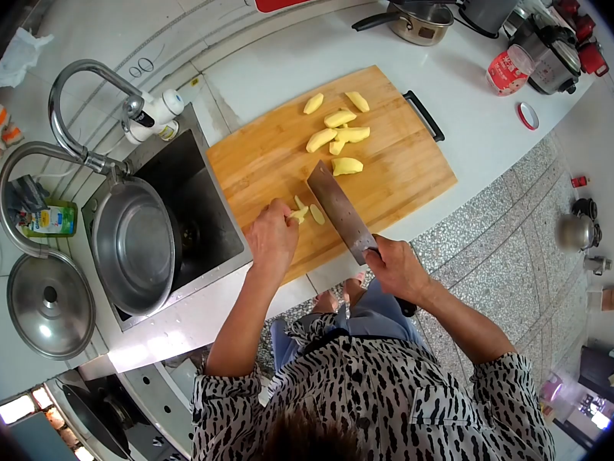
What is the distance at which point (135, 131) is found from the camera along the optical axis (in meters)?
0.375

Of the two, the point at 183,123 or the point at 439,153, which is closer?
the point at 439,153

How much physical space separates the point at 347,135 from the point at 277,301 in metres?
0.324

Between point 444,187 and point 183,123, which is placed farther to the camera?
point 183,123

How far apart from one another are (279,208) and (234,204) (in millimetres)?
117

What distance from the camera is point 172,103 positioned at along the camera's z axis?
1.213 ft

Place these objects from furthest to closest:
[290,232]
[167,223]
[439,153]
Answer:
1. [167,223]
2. [439,153]
3. [290,232]

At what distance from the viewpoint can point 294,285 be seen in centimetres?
42.4

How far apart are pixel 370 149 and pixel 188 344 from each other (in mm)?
564

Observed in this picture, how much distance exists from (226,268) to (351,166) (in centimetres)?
30.0

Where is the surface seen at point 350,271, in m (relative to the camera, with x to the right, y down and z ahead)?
(0.078, 0.074, 0.420)

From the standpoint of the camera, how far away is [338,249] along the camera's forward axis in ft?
1.308

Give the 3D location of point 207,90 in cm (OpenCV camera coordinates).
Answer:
(-23.8, -32.9, 45.4)

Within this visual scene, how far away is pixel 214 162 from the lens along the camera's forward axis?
1.390 feet

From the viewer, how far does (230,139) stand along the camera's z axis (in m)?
0.421

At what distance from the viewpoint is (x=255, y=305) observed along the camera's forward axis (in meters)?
0.302

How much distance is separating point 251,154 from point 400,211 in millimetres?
288

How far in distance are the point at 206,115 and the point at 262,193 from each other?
0.800 feet

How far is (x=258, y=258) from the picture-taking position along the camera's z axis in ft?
1.058

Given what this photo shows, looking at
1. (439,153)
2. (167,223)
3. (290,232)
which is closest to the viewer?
(290,232)

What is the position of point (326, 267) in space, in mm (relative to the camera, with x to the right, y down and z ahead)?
(35, 67, 423)

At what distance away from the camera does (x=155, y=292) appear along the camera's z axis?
54.4 cm

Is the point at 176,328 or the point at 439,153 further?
the point at 176,328
